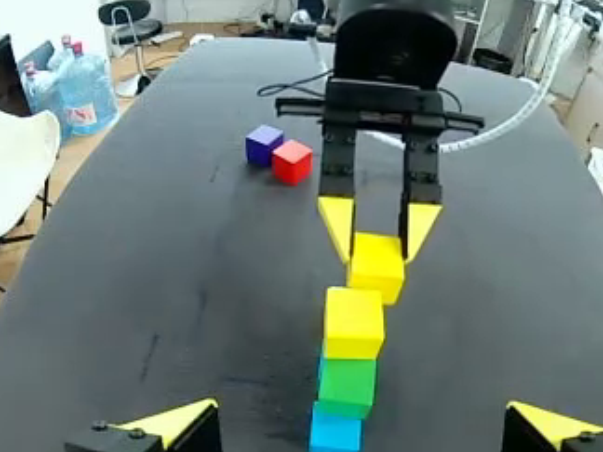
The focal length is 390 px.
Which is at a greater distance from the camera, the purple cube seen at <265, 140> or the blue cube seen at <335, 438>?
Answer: The purple cube
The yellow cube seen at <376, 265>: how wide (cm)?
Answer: 3.1 centimetres
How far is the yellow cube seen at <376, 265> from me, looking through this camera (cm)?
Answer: 22.5 centimetres
